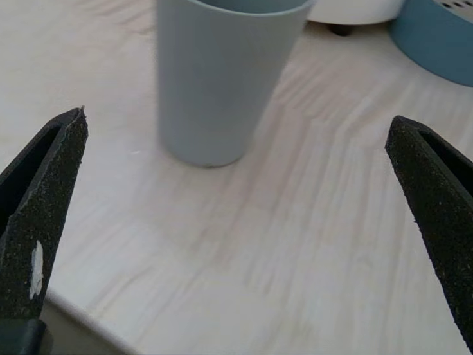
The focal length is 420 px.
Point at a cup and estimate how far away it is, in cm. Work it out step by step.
Location: (225, 44)
Edges: (156, 49), (294, 46)
Span in pixels = √((294 - 156)² + (49 - 46)²) = 138 px
Real span ≈ 6.7 cm
Depth = focal length × real span / span in pixels = 420 × 6.7 / 138 = 20.4 cm
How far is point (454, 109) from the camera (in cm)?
32.3
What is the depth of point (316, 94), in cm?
31.6
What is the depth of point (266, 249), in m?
0.226
